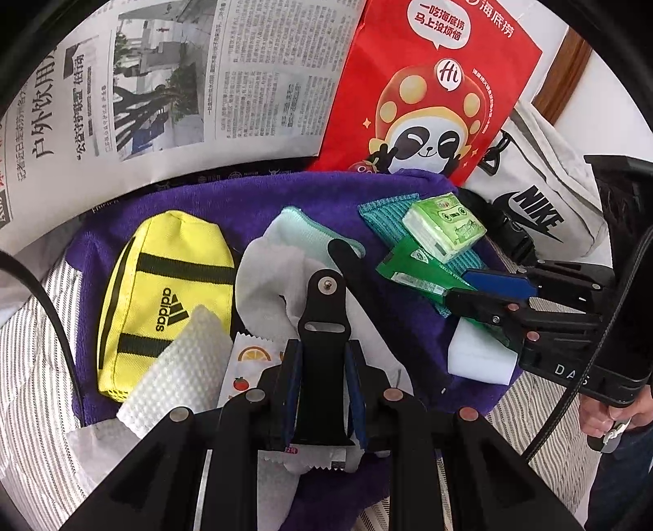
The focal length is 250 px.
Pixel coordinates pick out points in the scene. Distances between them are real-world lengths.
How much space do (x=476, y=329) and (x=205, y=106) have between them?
0.230 meters

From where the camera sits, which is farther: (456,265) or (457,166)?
(457,166)

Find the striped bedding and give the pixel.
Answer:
[36, 326]

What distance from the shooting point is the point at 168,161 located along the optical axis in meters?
0.128

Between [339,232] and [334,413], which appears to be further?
[339,232]

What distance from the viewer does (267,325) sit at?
12.5 centimetres

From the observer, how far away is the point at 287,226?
172 millimetres

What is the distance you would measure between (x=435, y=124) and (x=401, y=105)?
48 millimetres

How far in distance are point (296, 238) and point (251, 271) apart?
0.059 meters

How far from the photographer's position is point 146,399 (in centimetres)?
7.5

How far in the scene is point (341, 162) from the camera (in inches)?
8.05

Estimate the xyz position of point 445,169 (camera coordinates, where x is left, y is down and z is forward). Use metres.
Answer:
(-0.148, -0.137, 0.254)

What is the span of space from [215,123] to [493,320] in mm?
211

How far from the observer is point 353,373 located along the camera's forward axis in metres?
0.095

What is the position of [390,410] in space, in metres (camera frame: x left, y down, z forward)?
(-0.022, 0.041, 0.072)

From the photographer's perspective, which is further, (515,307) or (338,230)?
(338,230)

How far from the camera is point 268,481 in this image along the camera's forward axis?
0.084 m

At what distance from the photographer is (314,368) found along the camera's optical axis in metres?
0.115
